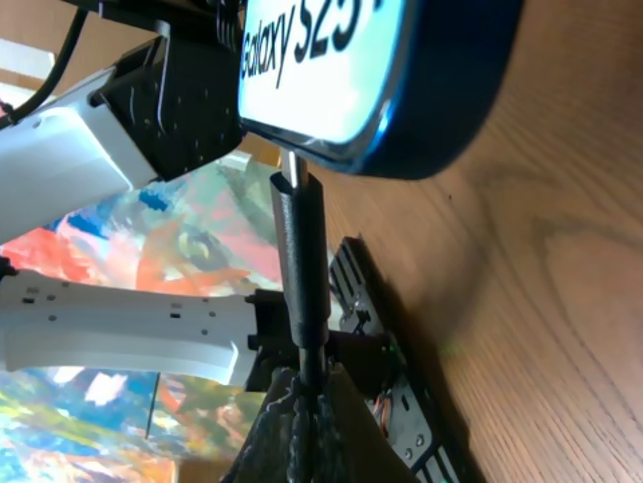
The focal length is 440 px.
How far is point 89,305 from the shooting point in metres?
0.314

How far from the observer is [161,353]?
323 mm

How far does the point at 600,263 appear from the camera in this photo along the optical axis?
28.2 cm

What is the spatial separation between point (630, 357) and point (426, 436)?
0.550 feet

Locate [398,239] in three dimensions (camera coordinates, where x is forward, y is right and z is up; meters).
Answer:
(0.503, 0.088, 0.002)

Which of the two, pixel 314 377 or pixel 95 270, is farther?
pixel 95 270

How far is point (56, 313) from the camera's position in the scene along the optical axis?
29.9 centimetres

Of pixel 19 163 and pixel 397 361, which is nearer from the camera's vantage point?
pixel 19 163

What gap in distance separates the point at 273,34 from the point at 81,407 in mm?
1347

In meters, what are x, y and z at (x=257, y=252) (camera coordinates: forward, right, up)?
(0.996, -0.147, -0.026)

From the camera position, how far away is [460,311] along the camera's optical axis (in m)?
0.387

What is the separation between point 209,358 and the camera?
335mm

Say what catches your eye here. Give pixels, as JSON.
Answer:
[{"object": "plug", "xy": [303, 255]}]

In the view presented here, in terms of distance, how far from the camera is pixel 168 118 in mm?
212

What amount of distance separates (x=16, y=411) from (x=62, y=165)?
1209 millimetres

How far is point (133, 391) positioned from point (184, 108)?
113.6cm

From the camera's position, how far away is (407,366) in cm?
40.6

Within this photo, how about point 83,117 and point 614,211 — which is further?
point 614,211
